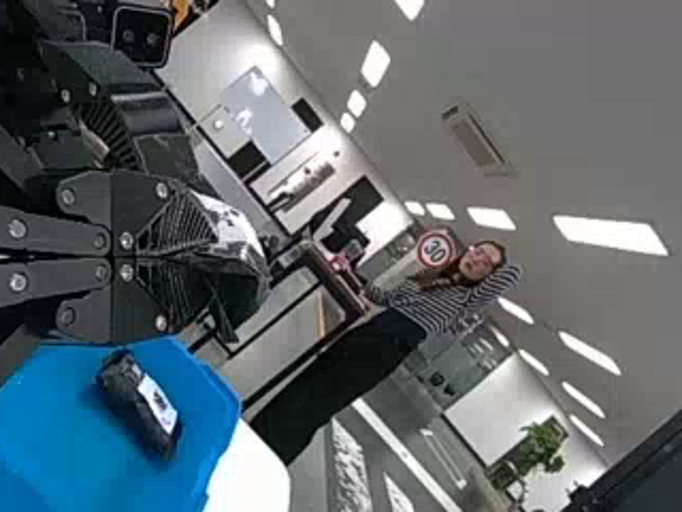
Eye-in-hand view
From this vantage point, how far off is the surface at column 512, row 412 (feet)? about 18.5 ft
Say the depth of the surface at column 514, row 380. Report lengths in feet. about 18.7 ft
Say how far the surface at column 512, row 412 is from the surface at column 538, row 56. Report lengths in feet. about 14.2 ft
Where along the depth axis is the surface at column 354, row 472, counting from the camera (feet)? about 11.2 ft
Now find how far the surface at column 514, row 380 is from the surface at column 226, row 118. Report lengths in feet. about 15.8 ft
